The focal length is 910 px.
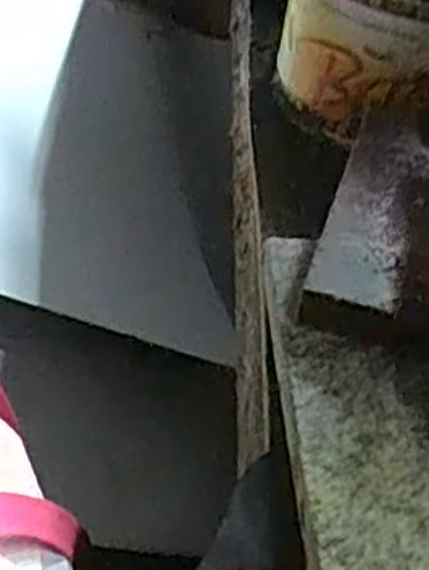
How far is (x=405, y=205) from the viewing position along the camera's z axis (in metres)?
0.466

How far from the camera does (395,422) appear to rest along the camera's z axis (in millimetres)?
389

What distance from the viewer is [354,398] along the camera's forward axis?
395mm

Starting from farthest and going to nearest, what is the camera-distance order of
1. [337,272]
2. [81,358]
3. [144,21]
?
[144,21]
[81,358]
[337,272]

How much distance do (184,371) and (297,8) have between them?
0.332 meters

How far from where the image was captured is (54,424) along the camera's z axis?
0.760 metres

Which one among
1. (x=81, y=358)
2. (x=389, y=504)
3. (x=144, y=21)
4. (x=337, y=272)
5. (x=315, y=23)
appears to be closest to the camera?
(x=389, y=504)

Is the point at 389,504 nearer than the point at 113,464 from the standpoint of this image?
Yes

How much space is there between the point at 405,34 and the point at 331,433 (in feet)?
0.819

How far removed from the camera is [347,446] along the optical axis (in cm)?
37.6

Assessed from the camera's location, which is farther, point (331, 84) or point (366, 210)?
point (331, 84)

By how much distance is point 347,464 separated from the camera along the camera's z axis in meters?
0.370

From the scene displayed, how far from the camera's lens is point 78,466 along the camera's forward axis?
777 millimetres

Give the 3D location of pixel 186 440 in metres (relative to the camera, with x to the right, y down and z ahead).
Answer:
(-0.025, 0.137, 0.796)

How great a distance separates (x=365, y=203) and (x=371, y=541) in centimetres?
18.0

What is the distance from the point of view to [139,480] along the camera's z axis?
0.792 metres

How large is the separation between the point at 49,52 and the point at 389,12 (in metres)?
0.483

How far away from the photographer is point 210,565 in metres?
0.384

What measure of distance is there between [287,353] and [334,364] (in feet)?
0.070

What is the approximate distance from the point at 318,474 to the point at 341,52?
27.6cm

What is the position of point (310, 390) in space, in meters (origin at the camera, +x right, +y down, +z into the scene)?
(0.041, 0.046, 0.393)

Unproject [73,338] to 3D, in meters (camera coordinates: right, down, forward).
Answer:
(-0.115, 0.044, 0.736)

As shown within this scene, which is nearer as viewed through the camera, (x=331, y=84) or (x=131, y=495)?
(x=331, y=84)
